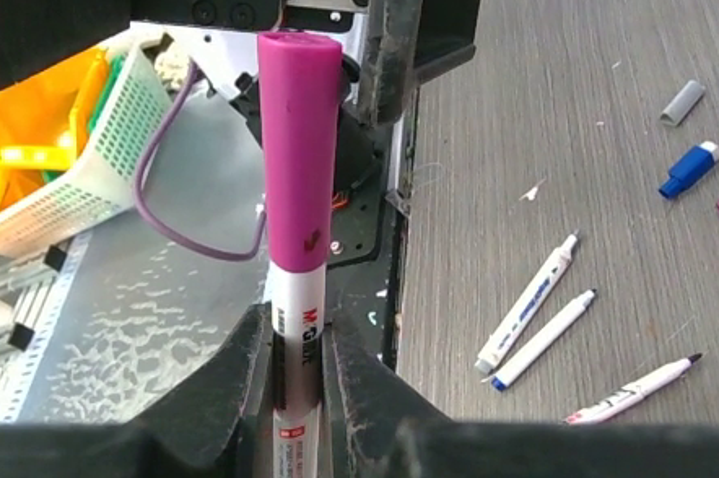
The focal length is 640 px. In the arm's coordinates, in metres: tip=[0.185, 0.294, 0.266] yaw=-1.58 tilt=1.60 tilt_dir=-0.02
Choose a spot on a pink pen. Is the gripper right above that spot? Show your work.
Pink pen: pixel (301, 64)
Going straight down, the gripper lands at: (299, 317)
Gap right in the picture ≈ 0.041 m
Gap up in the picture ≈ -0.009 m, ignoring height (the point only appears above the landing spot because of the viewpoint)
Picture right, in the arm's axes = (cos(yaw), sin(yaw)) = (cos(-1.58), sin(-1.58)) = (-0.009, -1.000)
Picture up, in the arm's axes = (-sin(yaw), cos(yaw)) = (1.000, -0.009)
Move = gap right × picture right + gap up × picture up = 0.041 × (-0.009, -1.000) + (-0.009) × (1.000, -0.009) = (-0.009, -0.041) m
New position = tip + move = (0.185, 0.294) + (-0.009, -0.041) = (0.176, 0.253) m
Length of the move = √((-0.009)² + (-0.041)²) = 0.042 m
Lined up (within 0.02 m)? 0.042 ≥ 0.02, so no
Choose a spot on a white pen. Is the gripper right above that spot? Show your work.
White pen: pixel (496, 348)
Going straight down, the gripper lands at: (299, 317)
Gap right in the picture ≈ -0.015 m, ignoring height (the point only appears right of the landing spot because of the viewpoint)
Gap up in the picture ≈ 0.128 m, ignoring height (the point only appears below the landing spot because of the viewpoint)
Picture right, in the arm's axes = (cos(yaw), sin(yaw)) = (cos(-1.58), sin(-1.58)) = (-0.009, -1.000)
Picture up, in the arm's axes = (-sin(yaw), cos(yaw)) = (1.000, -0.009)
Move = gap right × picture right + gap up × picture up = -0.015 × (-0.009, -1.000) + 0.128 × (1.000, -0.009) = (0.128, 0.014) m
New position = tip + move = (0.185, 0.294) + (0.128, 0.014) = (0.313, 0.308) m
Length of the move = √(0.128² + 0.014²) = 0.129 m
Lined up (within 0.02 m)? 0.129 ≥ 0.02, so no
